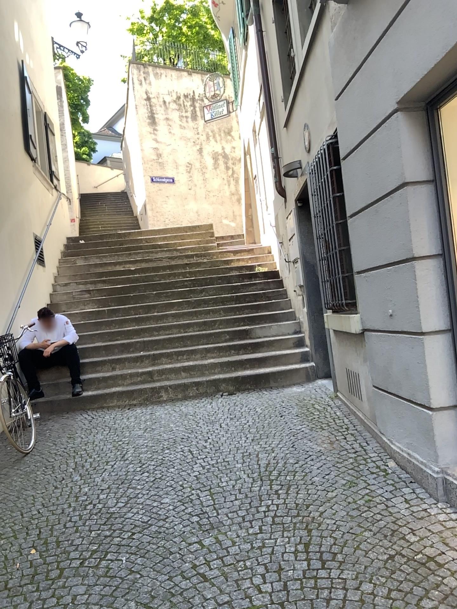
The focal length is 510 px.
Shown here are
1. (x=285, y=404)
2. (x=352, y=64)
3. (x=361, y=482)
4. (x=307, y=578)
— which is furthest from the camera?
(x=285, y=404)

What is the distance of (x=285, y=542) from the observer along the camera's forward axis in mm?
2455

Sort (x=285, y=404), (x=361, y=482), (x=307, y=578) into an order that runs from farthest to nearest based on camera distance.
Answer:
(x=285, y=404), (x=361, y=482), (x=307, y=578)

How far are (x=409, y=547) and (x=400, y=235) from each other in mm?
1602

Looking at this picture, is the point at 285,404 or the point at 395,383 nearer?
the point at 395,383

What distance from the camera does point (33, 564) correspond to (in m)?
2.53

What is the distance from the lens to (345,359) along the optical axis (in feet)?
14.1

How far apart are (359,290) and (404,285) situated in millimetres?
652

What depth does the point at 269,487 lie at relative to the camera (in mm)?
3098

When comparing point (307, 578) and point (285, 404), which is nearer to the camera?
point (307, 578)

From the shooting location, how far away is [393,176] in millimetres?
2852

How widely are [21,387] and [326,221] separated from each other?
3053 mm

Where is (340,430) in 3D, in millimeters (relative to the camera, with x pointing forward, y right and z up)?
(3941, 859, -991)

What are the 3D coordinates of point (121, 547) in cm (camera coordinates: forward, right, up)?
(260, -55, -125)

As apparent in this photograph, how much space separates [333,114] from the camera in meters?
3.75

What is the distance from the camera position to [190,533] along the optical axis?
2660mm

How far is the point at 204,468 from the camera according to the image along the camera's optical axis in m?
3.53

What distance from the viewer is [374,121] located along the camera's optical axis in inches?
117

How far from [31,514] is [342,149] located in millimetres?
3111

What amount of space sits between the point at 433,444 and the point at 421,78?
1842 millimetres

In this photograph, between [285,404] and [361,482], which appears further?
[285,404]

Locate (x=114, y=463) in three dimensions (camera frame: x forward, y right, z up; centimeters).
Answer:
(381, -86, -121)

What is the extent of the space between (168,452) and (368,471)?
5.11 feet
